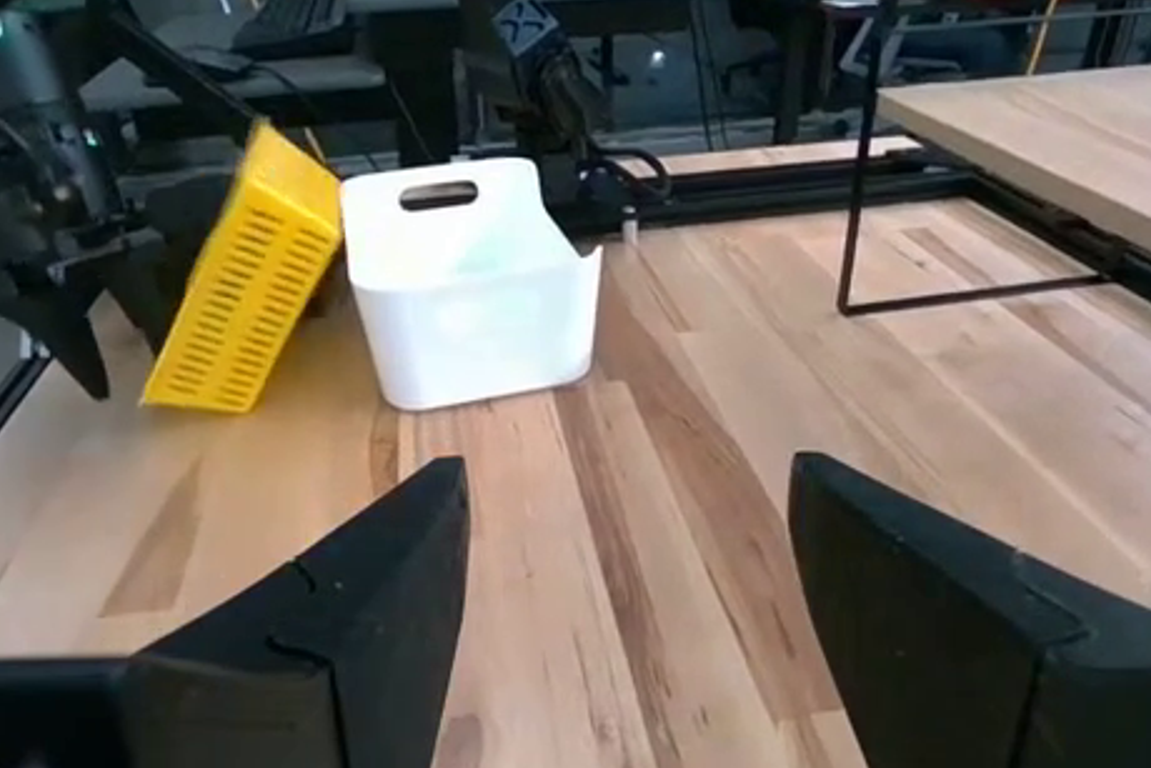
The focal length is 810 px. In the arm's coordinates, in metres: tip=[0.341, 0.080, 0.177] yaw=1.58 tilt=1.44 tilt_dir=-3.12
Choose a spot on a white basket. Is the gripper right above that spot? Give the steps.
White basket: pixel (476, 286)
Going straight down, the gripper lands: below the image
Error right in the image ≈ -0.060 m
Error up in the image ≈ 0.297 m
Image right, in the arm's axes = (cos(yaw), sin(yaw)) = (cos(1.58), sin(1.58)) = (-0.009, 1.000)
Image up, in the arm's axes = (-sin(yaw), cos(yaw)) = (-1.000, -0.009)
Move = error right × image right + error up × image up = -0.060 × (-0.009, 1.000) + 0.297 × (-1.000, -0.009) = (-0.296, -0.063) m
New position = tip + move = (0.341, 0.080) + (-0.296, -0.063) = (0.045, 0.017) m
Distance to move = √((-0.296)² + (-0.063)²) = 0.303 m
Lined up (within 0.02 m)? 0.303 ≥ 0.02, so no
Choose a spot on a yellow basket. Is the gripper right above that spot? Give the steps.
Yellow basket: pixel (271, 248)
Going straight down, the gripper lands: below the image
Error right in the image ≈ -0.164 m
Error up in the image ≈ 0.303 m
Image right, in the arm's axes = (cos(yaw), sin(yaw)) = (cos(1.58), sin(1.58)) = (-0.009, 1.000)
Image up, in the arm's axes = (-sin(yaw), cos(yaw)) = (-1.000, -0.009)
Move = error right × image right + error up × image up = -0.164 × (-0.009, 1.000) + 0.303 × (-1.000, -0.009) = (-0.302, -0.167) m
New position = tip + move = (0.341, 0.080) + (-0.302, -0.167) = (0.039, -0.087) m
Distance to move = √((-0.302)² + (-0.167)²) = 0.345 m
Lined up (within 0.02 m)? 0.345 ≥ 0.02, so no
